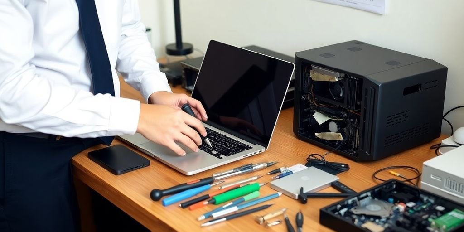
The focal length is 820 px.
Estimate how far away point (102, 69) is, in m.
1.899
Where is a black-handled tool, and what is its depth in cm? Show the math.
Pixel: (179, 188)
Endpoints: (150, 196), (214, 179)
Size in pixels = sqrt((214 - 150)^2 + (196 - 179)^2) = 66 px
Actual size: about 14.1 cm
Depth = focal length * actual size / size in pixels = 820 * 14.1 / 66 = 175.2 cm
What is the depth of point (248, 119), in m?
2.031
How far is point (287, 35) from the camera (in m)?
2.407
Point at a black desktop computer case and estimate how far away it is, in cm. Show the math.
Pixel: (368, 99)
Endpoints: (294, 90), (442, 105)
Size in pixels = sqrt((442 - 294)^2 + (105 - 90)^2) = 149 px
Actual size: about 34.8 cm
Depth = focal length * actual size / size in pixels = 820 * 34.8 / 149 = 191.5 cm
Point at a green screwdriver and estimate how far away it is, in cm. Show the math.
Pixel: (229, 195)
Endpoints: (189, 208), (266, 182)
Size in pixels = sqrt((266 - 189)^2 + (208 - 182)^2) = 81 px
Actual size: about 17.1 cm
Depth = focal length * actual size / size in pixels = 820 * 17.1 / 81 = 173.1 cm
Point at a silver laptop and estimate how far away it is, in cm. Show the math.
Pixel: (229, 108)
Endpoints: (174, 168), (275, 58)
Size in pixels = sqrt((275 - 174)^2 + (168 - 58)^2) = 149 px
Actual size: about 37.2 cm
Depth = focal length * actual size / size in pixels = 820 * 37.2 / 149 = 204.7 cm
